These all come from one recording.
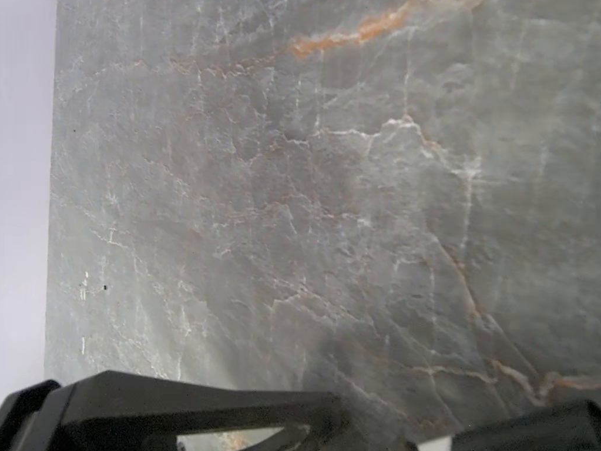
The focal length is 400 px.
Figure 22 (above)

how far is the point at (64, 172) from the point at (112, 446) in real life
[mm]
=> 377
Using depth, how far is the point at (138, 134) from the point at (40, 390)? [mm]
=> 166
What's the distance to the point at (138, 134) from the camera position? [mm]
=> 281
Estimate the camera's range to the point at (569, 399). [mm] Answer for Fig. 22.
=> 80
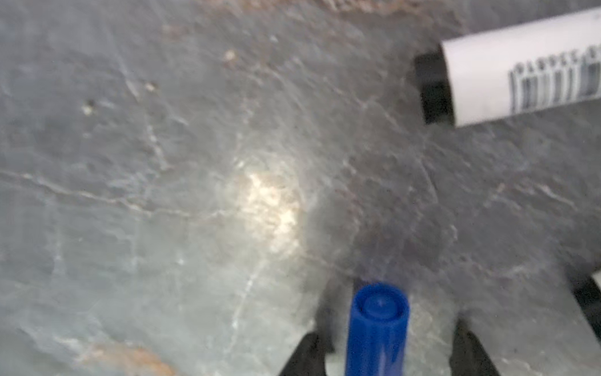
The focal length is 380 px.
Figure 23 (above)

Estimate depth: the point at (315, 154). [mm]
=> 84
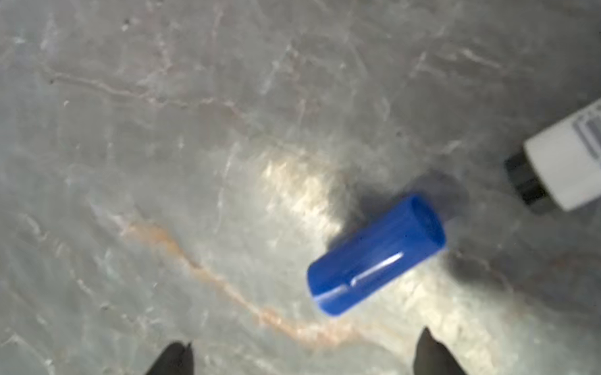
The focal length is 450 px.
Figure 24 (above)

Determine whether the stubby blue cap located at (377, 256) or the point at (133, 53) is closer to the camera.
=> stubby blue cap located at (377, 256)
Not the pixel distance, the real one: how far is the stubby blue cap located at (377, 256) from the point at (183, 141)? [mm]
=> 66
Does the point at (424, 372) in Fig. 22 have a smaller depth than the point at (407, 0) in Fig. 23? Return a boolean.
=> False
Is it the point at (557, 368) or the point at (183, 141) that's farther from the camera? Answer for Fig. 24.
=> point at (183, 141)
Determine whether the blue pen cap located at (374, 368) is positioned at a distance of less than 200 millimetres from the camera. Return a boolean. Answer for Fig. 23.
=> True
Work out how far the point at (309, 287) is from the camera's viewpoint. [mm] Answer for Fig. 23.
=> 98
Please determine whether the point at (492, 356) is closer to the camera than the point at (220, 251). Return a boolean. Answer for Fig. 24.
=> True
